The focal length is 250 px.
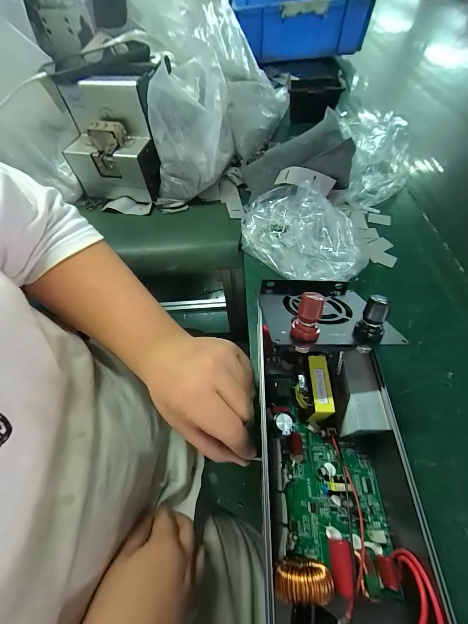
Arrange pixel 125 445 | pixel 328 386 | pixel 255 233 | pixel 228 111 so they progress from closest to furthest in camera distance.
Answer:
1. pixel 328 386
2. pixel 125 445
3. pixel 255 233
4. pixel 228 111

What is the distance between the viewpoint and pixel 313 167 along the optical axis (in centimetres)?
36.4

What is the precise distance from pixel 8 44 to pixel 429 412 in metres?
0.680

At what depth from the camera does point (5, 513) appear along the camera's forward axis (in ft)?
0.529

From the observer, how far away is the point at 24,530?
168 mm

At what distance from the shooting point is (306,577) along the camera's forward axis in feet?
0.516

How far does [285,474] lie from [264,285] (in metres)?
0.164

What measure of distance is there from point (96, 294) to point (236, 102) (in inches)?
16.71

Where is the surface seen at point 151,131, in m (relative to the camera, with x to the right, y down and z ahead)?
(-0.119, -0.261, 0.368)

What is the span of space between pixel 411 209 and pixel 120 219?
0.477 meters

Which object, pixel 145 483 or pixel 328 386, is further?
pixel 145 483

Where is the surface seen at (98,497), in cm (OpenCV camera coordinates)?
(-11.6, 15.9, 21.9)

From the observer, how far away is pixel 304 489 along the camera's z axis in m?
0.210

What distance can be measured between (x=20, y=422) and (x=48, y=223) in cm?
18.6

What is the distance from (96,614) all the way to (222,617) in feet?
0.557

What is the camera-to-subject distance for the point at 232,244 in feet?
1.235

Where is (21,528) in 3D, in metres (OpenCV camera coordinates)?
(-0.140, 0.142, 0.167)

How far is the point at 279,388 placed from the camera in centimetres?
25.6

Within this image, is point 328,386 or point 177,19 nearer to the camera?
point 328,386

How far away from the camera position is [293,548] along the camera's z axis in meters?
0.188

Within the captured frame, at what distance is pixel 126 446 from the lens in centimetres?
25.4

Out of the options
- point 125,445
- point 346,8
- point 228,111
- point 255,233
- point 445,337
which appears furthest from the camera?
point 346,8

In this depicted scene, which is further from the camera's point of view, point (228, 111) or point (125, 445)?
point (228, 111)
